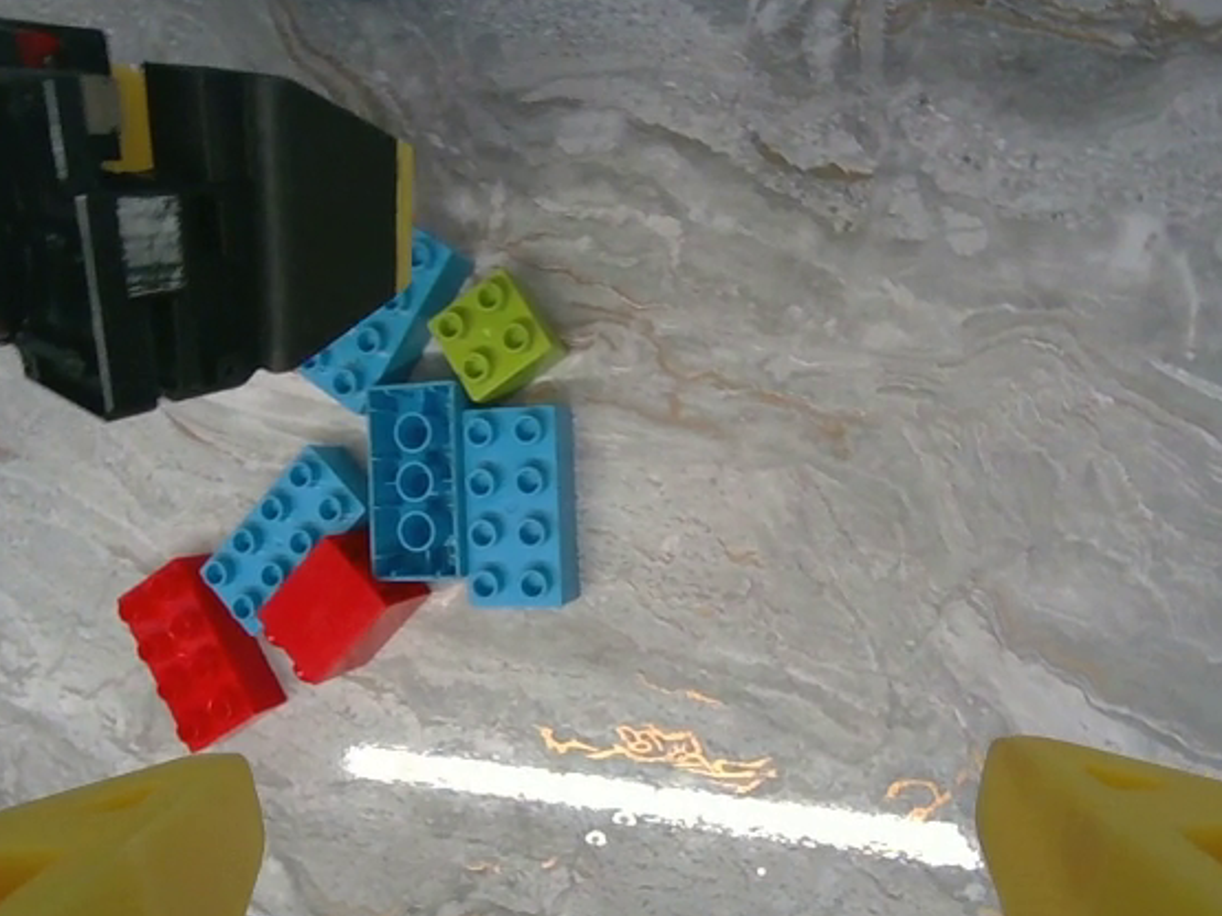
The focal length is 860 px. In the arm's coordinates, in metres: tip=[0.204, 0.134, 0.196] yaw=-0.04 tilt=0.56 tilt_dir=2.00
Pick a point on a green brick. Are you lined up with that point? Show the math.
Green brick: pixel (496, 340)
Going straight down, the gripper lands at: (776, 602)
Offset right in the picture ~ -0.082 m
Offset up in the picture ~ 0.085 m
Picture right, in the arm's axes = (cos(yaw), sin(yaw)) = (cos(-0.04), sin(-0.04)) = (0.999, -0.040)
Picture up, in the arm's axes = (-sin(yaw), cos(yaw)) = (0.040, 0.999)
Move = offset right * picture right + offset up * picture up = -0.082 * (0.999, -0.040) + 0.085 * (0.040, 0.999) = (-0.079, 0.088) m
New position = tip + move = (0.204, 0.134) + (-0.079, 0.088) = (0.125, 0.222) m
Distance to move = sqrt((-0.079)**2 + 0.088**2) = 0.118 m
Lined up (within 0.02 m)? 0.118 >= 0.02, so no
